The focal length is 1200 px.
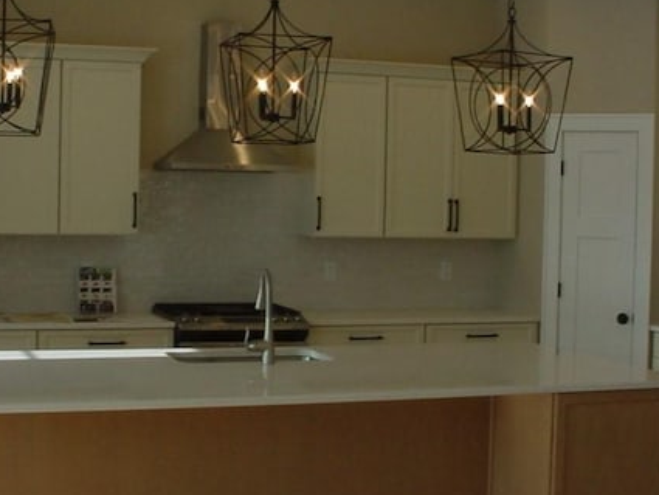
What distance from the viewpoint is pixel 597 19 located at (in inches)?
274

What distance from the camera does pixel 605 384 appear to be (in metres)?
4.60

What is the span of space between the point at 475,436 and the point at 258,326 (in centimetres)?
185

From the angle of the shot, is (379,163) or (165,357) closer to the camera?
(165,357)

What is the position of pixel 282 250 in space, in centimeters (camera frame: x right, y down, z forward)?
(-28, 2, 723)

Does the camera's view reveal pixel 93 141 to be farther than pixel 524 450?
Yes

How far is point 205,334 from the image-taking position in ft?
21.1

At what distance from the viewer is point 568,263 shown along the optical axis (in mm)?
7108

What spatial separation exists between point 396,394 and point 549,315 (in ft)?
10.3

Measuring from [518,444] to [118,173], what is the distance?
9.24 ft

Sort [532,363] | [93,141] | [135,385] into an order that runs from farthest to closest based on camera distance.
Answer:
[93,141] → [532,363] → [135,385]

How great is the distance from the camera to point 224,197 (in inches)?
279

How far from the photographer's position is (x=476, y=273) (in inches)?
302

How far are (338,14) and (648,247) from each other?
90.0 inches

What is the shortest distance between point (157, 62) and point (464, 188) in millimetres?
1964

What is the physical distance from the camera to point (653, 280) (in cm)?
689

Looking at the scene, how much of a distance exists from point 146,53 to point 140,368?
250cm

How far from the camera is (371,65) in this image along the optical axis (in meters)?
6.99

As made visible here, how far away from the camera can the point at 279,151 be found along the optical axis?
674cm

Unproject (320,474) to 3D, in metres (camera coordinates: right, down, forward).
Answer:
(-0.04, 0.89, 4.69)

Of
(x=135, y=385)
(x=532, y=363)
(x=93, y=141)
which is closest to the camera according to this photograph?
(x=135, y=385)

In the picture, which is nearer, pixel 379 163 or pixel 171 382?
pixel 171 382

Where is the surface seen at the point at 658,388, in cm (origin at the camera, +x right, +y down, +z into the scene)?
(128, 55, 473)
